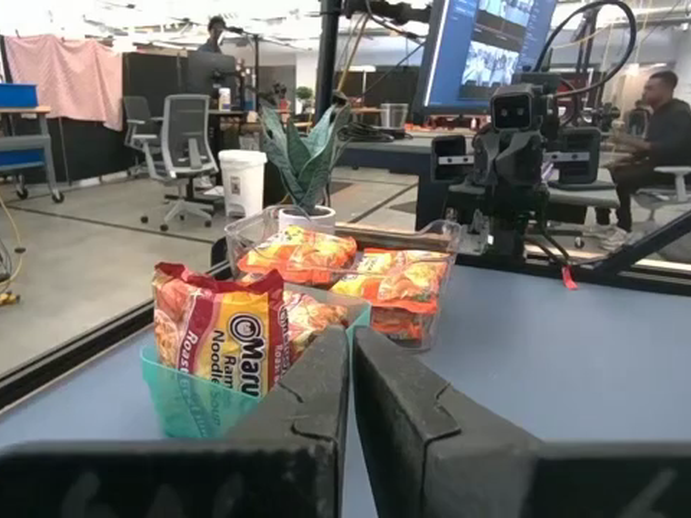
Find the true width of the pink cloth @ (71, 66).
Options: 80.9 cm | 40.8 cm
80.9 cm
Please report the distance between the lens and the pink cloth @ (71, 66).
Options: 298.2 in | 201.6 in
201.6 in
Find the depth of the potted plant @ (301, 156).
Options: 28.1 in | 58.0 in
28.1 in
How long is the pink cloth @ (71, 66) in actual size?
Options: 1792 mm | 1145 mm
1145 mm
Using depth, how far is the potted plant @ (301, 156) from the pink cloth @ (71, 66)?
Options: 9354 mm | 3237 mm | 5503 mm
5503 mm
